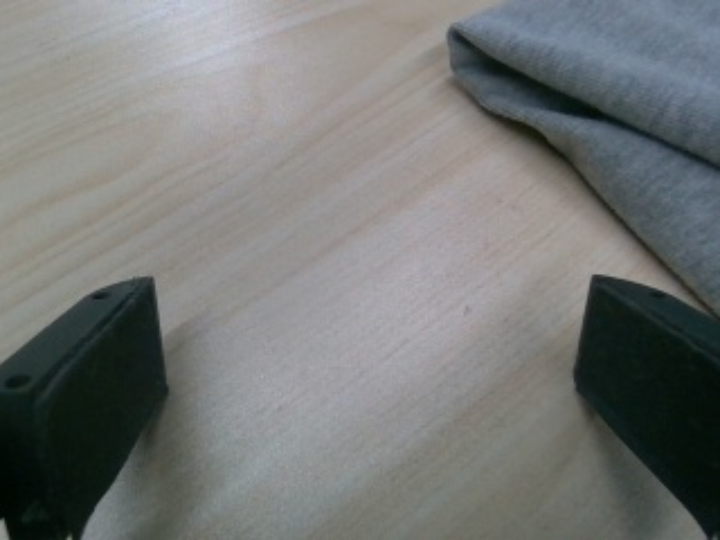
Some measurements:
### Taking depth into account, what's the distance between pixel (138, 104) and pixel (439, 106) (millimetres)? No need to be exact.
86 millimetres

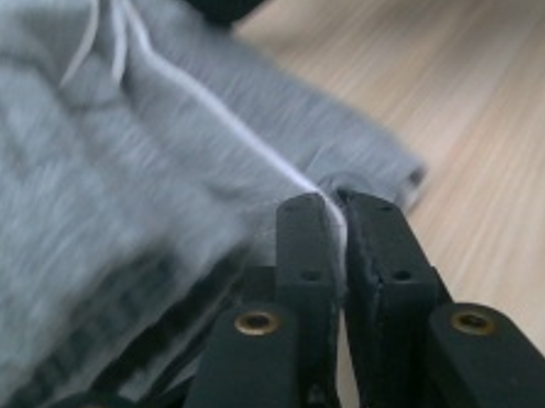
### Taking depth into account, what's the distance between pixel (321, 196) and pixel (128, 138) (millimetres)? No need to be exact.
44 millimetres

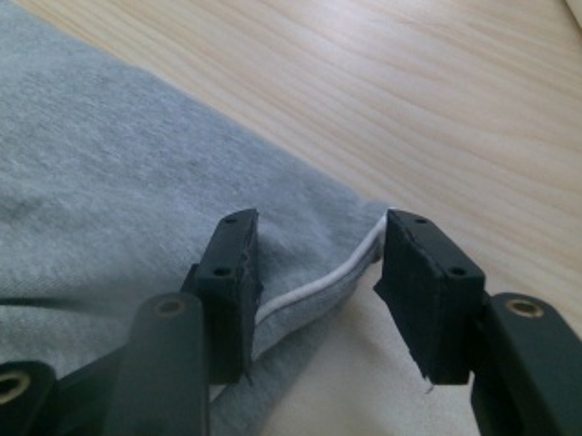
### Taking depth into account, what's the distance between pixel (177, 62) and pixel (462, 195) (millimetres)? No need to be exact.
148 millimetres

